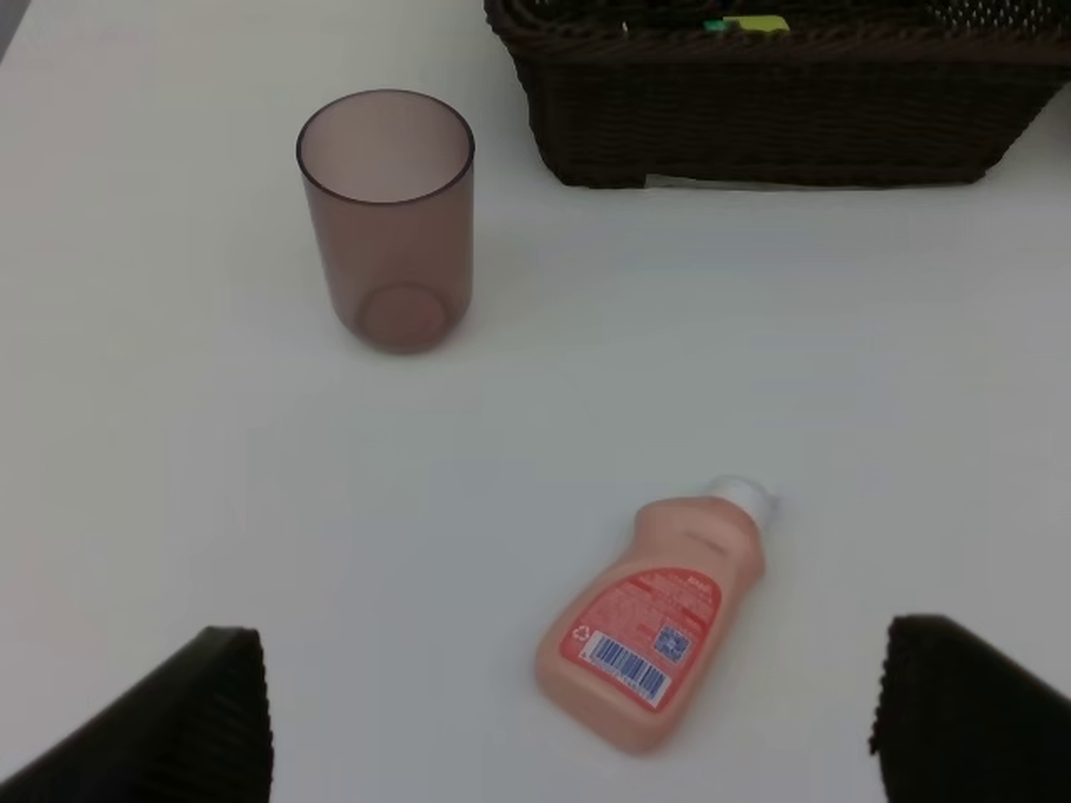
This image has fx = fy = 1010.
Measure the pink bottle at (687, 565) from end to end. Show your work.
Actual size ≈ 11.4 cm
Edges: (583, 721), (744, 480)
Apparent size = √((744 − 583)² + (721 − 480)²) = 290 px
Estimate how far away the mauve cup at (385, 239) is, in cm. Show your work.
Actual size ≈ 11.2 cm
Edges: (385, 91), (385, 350)
Apparent size = 350 − 91 = 259 px
Depth = focal length × actual size / apparent size = 1010 × 11.2 / 259 = 43.7 cm
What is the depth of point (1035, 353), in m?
0.483
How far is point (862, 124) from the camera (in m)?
0.494
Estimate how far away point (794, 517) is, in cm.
42.6
